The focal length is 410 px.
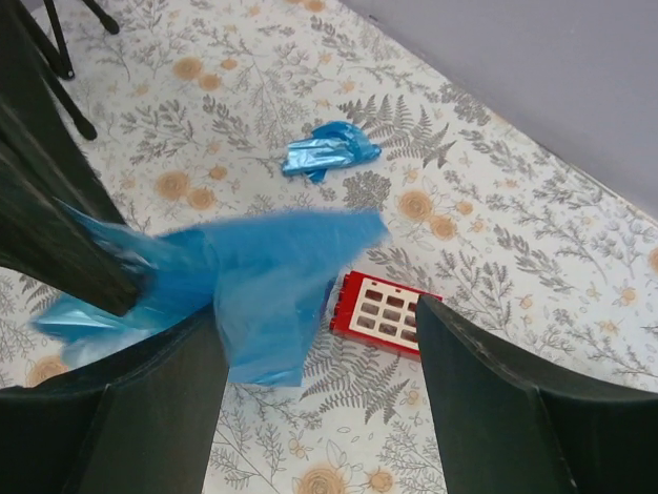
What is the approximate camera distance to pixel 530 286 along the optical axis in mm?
451

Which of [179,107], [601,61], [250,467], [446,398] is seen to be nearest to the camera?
[446,398]

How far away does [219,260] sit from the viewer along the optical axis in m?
0.118

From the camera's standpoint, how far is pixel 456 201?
49.0 cm

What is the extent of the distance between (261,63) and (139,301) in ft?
1.759

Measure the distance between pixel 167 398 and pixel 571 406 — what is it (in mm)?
76

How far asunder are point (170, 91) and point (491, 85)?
1.380ft

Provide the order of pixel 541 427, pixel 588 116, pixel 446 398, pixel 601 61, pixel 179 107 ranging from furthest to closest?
pixel 179 107 → pixel 588 116 → pixel 601 61 → pixel 446 398 → pixel 541 427

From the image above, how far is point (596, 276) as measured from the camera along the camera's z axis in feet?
1.498

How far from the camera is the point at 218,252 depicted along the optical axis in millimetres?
117

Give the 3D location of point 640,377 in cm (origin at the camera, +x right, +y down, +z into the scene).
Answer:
(31.9, 13.4, 41.6)

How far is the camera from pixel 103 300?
0.320 feet

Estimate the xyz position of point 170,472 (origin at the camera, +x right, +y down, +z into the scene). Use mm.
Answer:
(-35, 50, 90)

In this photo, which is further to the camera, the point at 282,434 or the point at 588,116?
the point at 588,116

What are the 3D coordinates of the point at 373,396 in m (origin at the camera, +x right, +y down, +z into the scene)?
(0.044, 0.148, 0.405)

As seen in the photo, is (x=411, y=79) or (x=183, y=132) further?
(x=411, y=79)

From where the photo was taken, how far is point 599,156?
1.636 feet

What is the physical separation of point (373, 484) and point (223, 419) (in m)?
0.153

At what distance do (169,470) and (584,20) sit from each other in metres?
0.517

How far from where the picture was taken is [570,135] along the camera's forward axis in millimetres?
506

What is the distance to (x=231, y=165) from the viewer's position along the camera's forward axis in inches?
19.81

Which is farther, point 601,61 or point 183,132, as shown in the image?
point 183,132

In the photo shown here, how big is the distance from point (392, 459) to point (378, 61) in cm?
49.4
